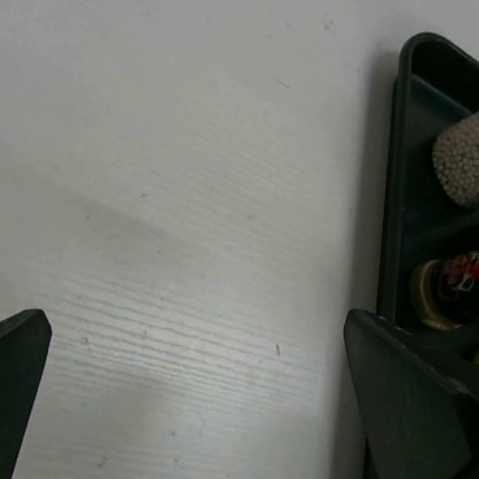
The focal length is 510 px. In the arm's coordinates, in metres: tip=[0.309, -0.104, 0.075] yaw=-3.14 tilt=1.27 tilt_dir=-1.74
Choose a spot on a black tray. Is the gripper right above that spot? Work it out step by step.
Black tray: at (444, 85)
Going straight down, the gripper lands at: (120, 353)
Gap right in the image: about 0.216 m
Gap up in the image: about 0.202 m
Image right, in the arm's axes = (cos(yaw), sin(yaw)) = (cos(-3.14), sin(-3.14)) = (-1.000, -0.002)
Image up, in the arm's axes = (-sin(yaw), cos(yaw)) = (0.002, -1.000)
Move = gap right * image right + gap up * image up = 0.216 * (-1.000, -0.002) + 0.202 * (0.002, -1.000) = (-0.216, -0.202) m
New position = tip + move = (0.309, -0.104) + (-0.216, -0.202) = (0.093, -0.306) m
Distance to move = sqrt((-0.216)^2 + (-0.202)^2) = 0.296 m
Lined up (within 0.02 m)? 0.296 >= 0.02, so no
